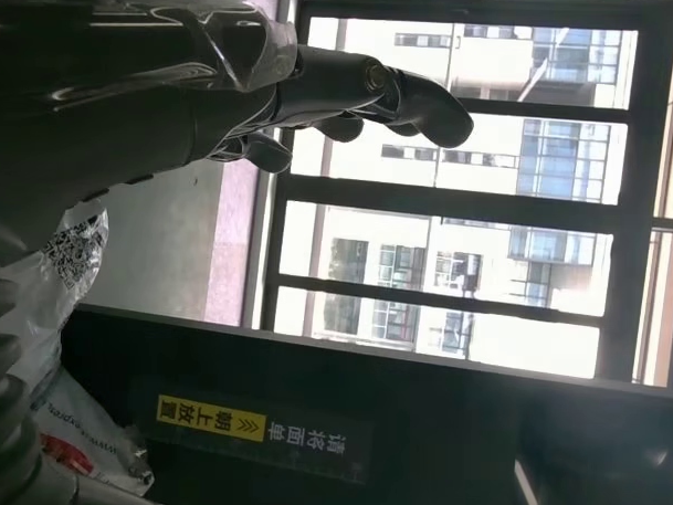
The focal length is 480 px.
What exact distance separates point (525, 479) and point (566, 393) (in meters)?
0.068

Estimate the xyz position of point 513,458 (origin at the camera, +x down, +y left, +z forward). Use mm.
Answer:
(148, -128, 338)

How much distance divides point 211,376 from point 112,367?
3.45 inches

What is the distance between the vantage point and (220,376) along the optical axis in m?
0.376

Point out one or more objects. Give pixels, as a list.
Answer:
- package (69, 272)

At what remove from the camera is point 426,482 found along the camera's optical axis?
0.344 metres

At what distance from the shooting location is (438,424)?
345 mm

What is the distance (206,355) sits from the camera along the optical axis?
14.95 inches

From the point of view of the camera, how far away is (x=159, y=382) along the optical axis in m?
0.385

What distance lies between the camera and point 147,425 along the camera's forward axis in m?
0.384

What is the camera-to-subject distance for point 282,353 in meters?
0.368

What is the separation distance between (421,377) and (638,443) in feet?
0.525

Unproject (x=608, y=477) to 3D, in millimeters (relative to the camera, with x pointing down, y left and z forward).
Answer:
(161, -194, 330)

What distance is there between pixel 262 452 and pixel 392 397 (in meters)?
0.110

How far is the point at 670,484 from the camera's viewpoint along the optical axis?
32.5 centimetres
